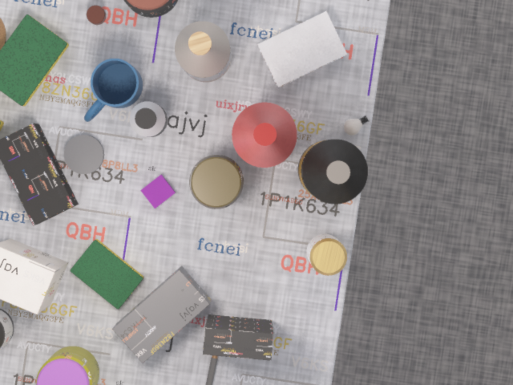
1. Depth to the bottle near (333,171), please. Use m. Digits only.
2.14
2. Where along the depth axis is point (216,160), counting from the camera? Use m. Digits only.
2.34
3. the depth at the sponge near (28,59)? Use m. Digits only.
2.42
